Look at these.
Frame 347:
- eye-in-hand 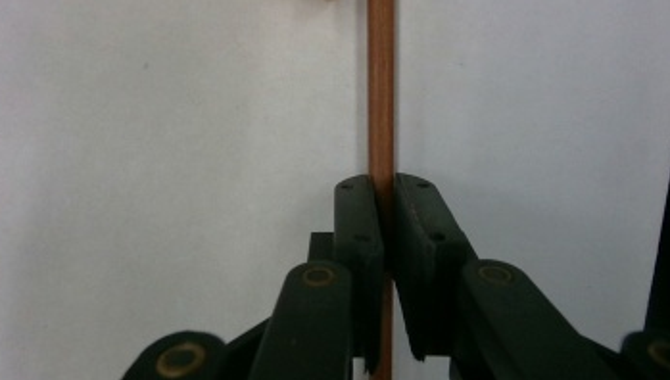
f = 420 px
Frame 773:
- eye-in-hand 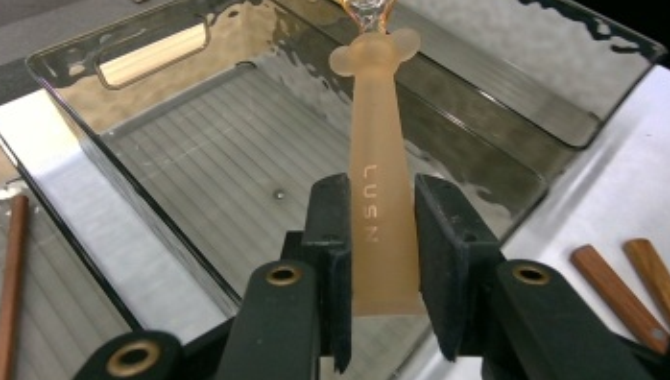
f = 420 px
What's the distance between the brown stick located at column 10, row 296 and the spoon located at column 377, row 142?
9.4 in
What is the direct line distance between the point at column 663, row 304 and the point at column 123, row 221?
13.4 in
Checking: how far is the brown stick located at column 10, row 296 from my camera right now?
9.0 in
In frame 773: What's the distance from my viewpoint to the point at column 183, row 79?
13.1 in
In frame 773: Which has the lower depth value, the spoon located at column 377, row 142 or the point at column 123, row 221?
the spoon located at column 377, row 142
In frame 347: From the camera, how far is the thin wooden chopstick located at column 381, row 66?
4.1 in
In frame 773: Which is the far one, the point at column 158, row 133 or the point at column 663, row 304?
the point at column 158, row 133
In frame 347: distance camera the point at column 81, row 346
4.7 in
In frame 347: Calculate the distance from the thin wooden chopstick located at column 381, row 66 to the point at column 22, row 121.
4.0 in
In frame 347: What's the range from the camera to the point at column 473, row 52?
4.3 in
